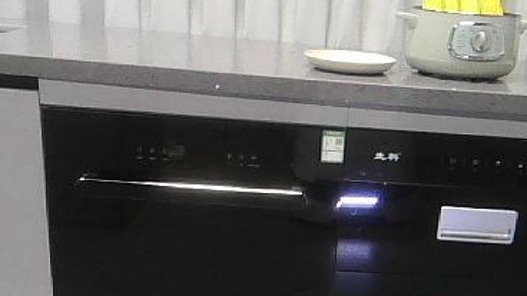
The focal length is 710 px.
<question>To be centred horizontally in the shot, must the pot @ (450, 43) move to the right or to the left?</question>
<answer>Left.</answer>
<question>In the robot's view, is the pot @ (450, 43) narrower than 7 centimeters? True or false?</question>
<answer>False.</answer>
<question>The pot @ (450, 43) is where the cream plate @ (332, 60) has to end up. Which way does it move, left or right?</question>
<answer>Right.</answer>
